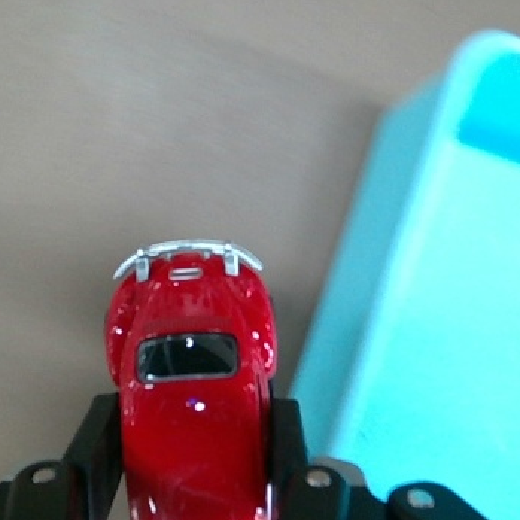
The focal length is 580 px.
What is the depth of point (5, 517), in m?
0.105
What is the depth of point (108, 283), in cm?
28.1
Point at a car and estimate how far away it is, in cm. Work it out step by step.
Position in the image: (189, 324)
Edges: (119, 408), (268, 408)
Size in pixels = 268 - 119 = 149 px
Real size: about 3.5 cm
Depth = focal length * real size / size in pixels = 580 * 3.5 / 149 = 13.6 cm
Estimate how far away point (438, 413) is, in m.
0.296
